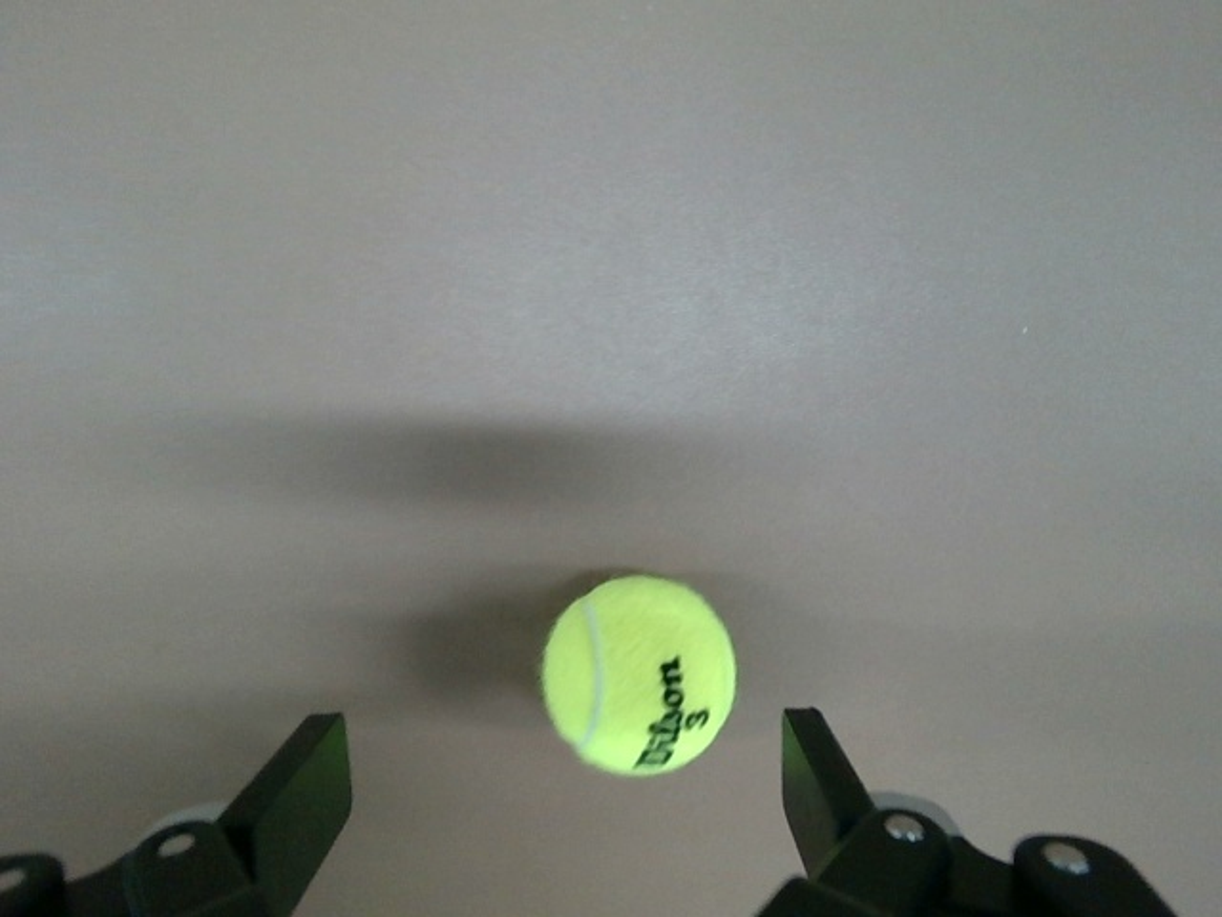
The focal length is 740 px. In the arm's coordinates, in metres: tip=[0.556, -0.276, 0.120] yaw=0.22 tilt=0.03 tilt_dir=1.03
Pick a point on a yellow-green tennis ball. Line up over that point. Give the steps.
Yellow-green tennis ball: at (638, 658)
Where the gripper would land: (575, 606)
Offset right in the image ≈ 0.021 m
Offset up in the image ≈ -0.012 m
Image right, in the arm's axes = (cos(yaw), sin(yaw)) = (cos(0.22), sin(0.22)) = (0.976, 0.218)
Image up, in the arm's axes = (-sin(yaw), cos(yaw)) = (-0.218, 0.976)
Move = offset right × image right + offset up × image up = 0.021 × (0.976, 0.218) + (-0.012) × (-0.218, 0.976) = (0.023, -0.007) m
Goal = tip + move = (0.556, -0.276) + (0.023, -0.007) = (0.579, -0.283) m
Length of the move = √(0.023² + (-0.007)²) = 0.024 m
Lined up already (within 0.02 m)? 0.024 ≥ 0.02, so no
